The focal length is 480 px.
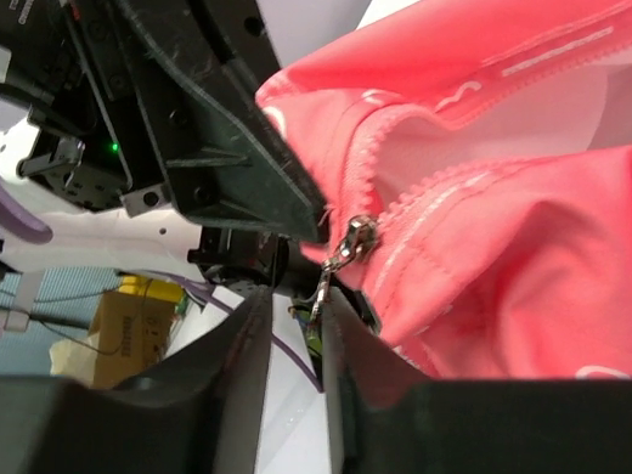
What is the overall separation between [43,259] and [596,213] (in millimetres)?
488

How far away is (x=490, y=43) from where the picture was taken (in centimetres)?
14.8

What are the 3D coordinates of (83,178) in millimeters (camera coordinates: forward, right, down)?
(294, -144, -36)

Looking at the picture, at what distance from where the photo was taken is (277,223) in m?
0.16

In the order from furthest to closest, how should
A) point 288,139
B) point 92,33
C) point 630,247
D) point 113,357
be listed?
1. point 113,357
2. point 92,33
3. point 288,139
4. point 630,247

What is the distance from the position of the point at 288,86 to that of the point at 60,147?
20.8 centimetres

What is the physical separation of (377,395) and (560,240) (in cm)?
6.2

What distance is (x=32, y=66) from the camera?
233mm

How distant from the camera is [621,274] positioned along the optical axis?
0.333ft

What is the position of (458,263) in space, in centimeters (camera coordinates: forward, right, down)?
(10.6, 3.2, 0.6)

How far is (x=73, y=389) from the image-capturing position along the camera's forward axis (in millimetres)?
40

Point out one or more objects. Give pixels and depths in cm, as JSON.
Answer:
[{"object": "slider", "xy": [356, 238], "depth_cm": 12.2}]

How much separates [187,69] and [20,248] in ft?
1.27

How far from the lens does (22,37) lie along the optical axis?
8.80 inches

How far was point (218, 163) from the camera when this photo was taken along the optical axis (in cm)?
16.9

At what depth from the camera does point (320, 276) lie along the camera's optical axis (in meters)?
0.51

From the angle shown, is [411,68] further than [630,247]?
Yes
